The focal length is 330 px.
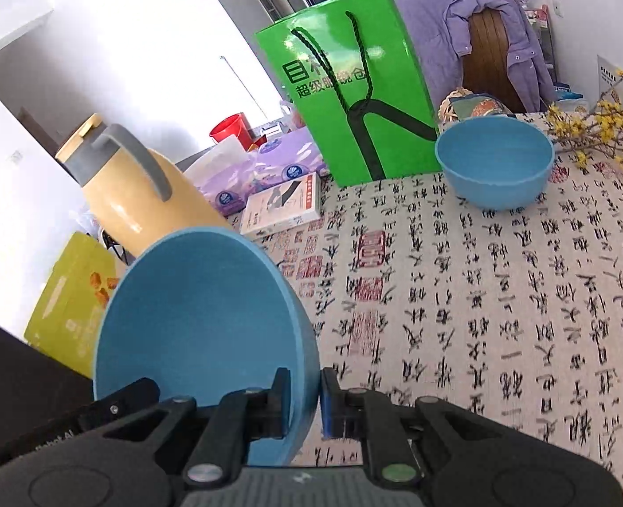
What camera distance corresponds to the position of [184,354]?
18.1 centimetres

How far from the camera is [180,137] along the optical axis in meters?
3.00

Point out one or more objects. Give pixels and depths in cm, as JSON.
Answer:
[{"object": "green bag", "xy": [356, 89], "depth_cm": 38.6}]

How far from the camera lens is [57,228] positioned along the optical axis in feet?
6.61

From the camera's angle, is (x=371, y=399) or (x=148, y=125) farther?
(x=148, y=125)

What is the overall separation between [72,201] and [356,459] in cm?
280.2

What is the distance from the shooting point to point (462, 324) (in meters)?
0.29

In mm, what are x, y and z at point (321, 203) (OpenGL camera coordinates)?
(16, 78, -510)

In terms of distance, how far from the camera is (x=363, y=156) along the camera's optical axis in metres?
0.47

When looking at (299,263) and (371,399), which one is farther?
(299,263)

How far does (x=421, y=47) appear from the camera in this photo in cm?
82.4

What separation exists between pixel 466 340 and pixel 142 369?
275mm

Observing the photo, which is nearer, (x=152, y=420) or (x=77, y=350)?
(x=152, y=420)

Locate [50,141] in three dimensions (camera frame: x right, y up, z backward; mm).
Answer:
(-3250, 1565, -3036)

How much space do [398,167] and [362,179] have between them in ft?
0.20

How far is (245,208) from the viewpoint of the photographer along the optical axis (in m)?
0.56

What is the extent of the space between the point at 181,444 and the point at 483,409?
26.1 centimetres

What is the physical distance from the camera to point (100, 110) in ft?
8.98
